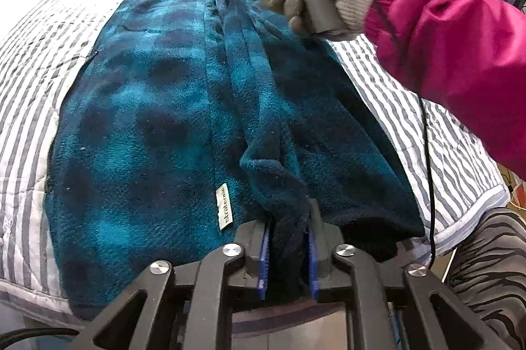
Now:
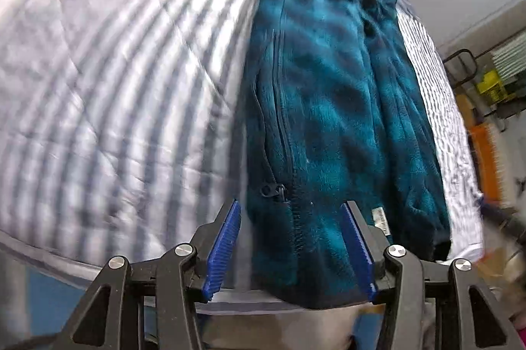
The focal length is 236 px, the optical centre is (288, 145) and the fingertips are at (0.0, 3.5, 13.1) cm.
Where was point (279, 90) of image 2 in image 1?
[81, 96]
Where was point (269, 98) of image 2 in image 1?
[70, 106]
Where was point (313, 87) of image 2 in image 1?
[121, 78]
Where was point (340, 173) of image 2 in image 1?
[131, 153]
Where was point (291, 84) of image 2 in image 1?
[97, 86]
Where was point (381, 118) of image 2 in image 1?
[222, 73]
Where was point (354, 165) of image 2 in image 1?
[156, 138]
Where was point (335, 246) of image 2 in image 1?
[108, 241]
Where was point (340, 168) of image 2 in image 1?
[132, 147]
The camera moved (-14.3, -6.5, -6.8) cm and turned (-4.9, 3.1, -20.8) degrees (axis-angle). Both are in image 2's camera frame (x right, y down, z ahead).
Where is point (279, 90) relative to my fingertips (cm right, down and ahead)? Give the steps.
In image 1: (81, 96)
Lens distortion: too large to triangulate
Estimated depth ≈ 19.2 cm
Right of the camera = (x - centre x) * depth / focal length = (279 - 288) * 19.2 / 236 = -0.7 cm
Down from the camera = (y - centre y) * depth / focal length = (90 - 145) * 19.2 / 236 = -4.5 cm
From the fingertips = (right, down, depth) - fingertips = (-0.7, -4.5, 19.2) - (0.0, 3.5, 13.1) = (-0.7, -8.0, 6.1) cm
Between the fingers? no
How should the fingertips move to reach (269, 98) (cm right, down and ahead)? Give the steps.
In image 1: (70, 106)
Lens distortion: too large to triangulate
Estimated depth ≈ 18.3 cm
Right of the camera = (x - centre x) * depth / focal length = (269 - 288) * 18.3 / 236 = -1.5 cm
Down from the camera = (y - centre y) * depth / focal length = (98 - 145) * 18.3 / 236 = -3.6 cm
From the fingertips = (right, down, depth) - fingertips = (-1.5, -3.6, 18.3) - (0.0, 3.5, 13.1) = (-1.5, -7.1, 5.2) cm
Between the fingers? no
